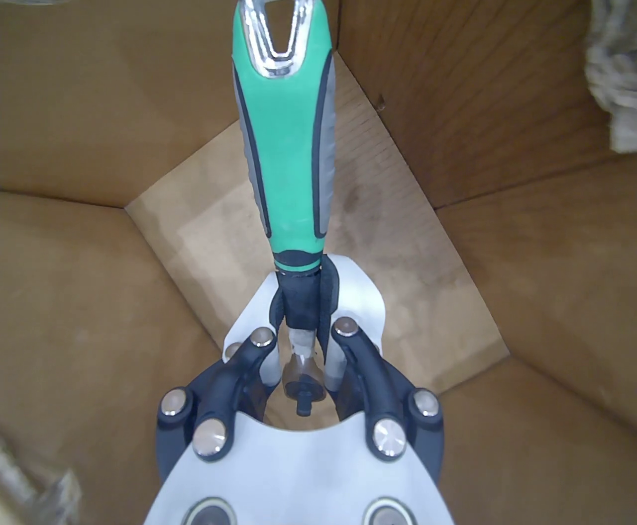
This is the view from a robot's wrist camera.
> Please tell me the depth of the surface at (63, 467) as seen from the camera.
approximately 0.114 meters
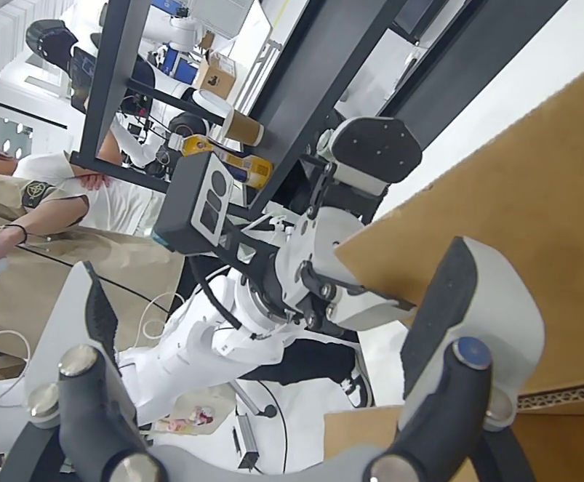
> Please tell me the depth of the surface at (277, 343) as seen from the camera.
approximately 0.363 meters
